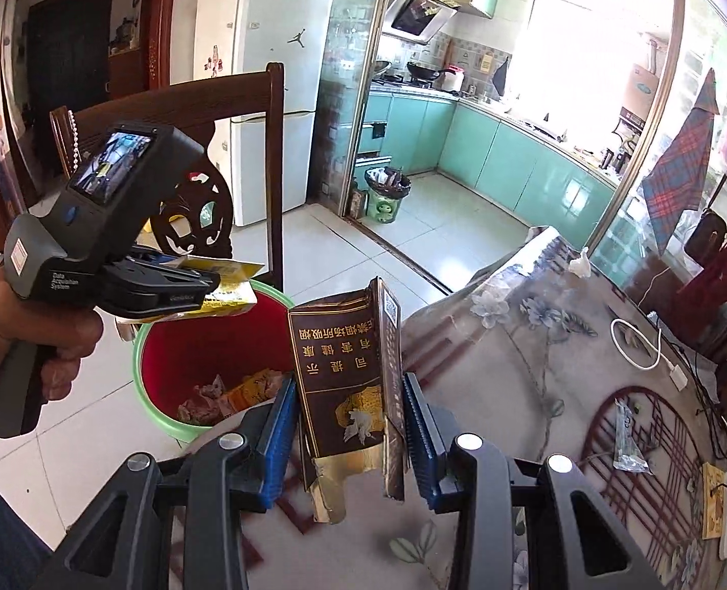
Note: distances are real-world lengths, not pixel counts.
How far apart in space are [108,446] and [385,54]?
3.052m

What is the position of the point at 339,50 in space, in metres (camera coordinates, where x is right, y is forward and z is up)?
(-0.111, 1.312, 1.317)

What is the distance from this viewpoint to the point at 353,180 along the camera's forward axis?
5.811ft

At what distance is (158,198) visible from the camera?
0.125 metres

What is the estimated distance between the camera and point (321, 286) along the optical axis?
4.647ft

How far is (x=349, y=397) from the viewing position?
10.8 cm

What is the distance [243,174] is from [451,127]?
6.319 feet

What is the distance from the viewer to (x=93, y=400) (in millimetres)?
787

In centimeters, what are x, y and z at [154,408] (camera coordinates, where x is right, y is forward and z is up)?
(-22.6, 27.0, -12.3)

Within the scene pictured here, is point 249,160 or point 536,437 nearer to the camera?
point 536,437

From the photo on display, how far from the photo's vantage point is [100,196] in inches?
4.25

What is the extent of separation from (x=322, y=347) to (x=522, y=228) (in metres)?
2.641

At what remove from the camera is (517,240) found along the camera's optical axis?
213.8 centimetres

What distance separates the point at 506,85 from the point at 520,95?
165mm

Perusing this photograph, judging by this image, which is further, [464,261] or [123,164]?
[464,261]

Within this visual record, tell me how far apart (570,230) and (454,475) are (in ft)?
8.758

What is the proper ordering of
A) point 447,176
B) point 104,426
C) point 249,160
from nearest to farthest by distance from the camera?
1. point 104,426
2. point 249,160
3. point 447,176

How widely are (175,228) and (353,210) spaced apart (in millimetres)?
1410

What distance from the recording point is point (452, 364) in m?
0.301

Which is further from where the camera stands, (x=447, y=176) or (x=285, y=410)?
(x=447, y=176)

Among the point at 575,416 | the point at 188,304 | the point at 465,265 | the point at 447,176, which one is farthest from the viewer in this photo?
the point at 447,176

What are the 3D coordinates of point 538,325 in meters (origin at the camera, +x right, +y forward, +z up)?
(0.233, 0.371, -0.039)

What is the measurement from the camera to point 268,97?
0.475 metres
